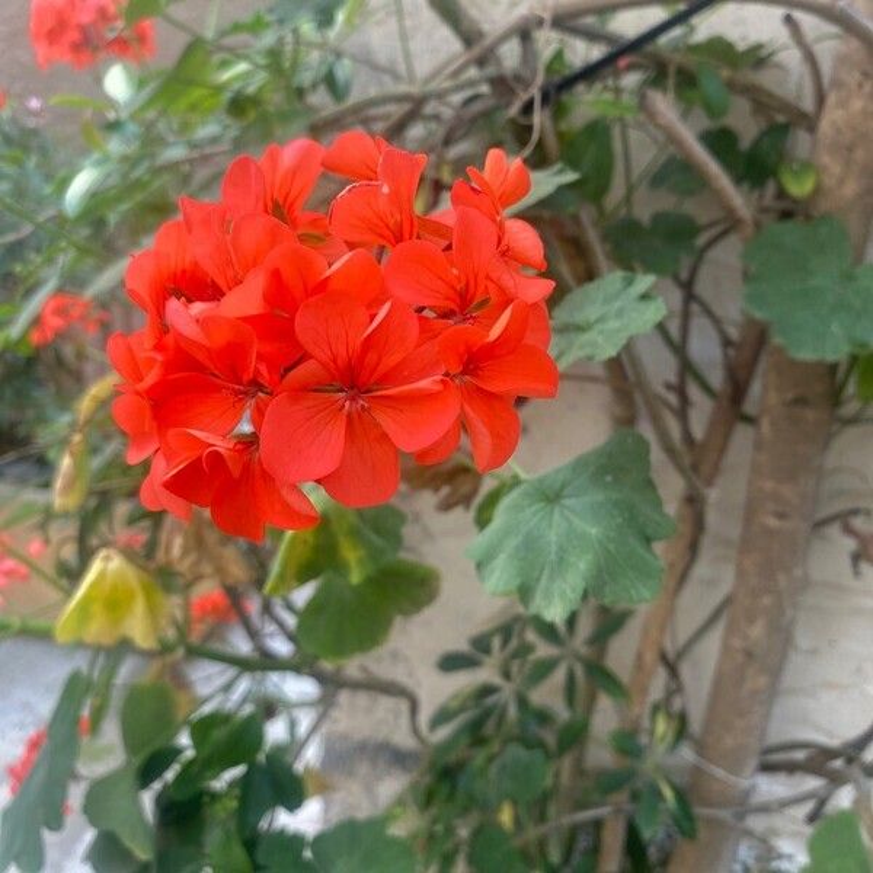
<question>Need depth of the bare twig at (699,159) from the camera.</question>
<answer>Roughly 45.8 cm from the viewpoint.</answer>
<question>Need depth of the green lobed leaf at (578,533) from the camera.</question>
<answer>Roughly 38.5 cm from the viewpoint.</answer>
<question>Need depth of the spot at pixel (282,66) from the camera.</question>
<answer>Roughly 49.6 cm from the viewpoint.</answer>
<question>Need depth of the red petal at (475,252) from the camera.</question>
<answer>Roughly 28.7 cm from the viewpoint.</answer>
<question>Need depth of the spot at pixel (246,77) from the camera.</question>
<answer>Roughly 50.3 cm from the viewpoint.</answer>
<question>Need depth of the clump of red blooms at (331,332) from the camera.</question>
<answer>Roughly 27.5 cm from the viewpoint.</answer>
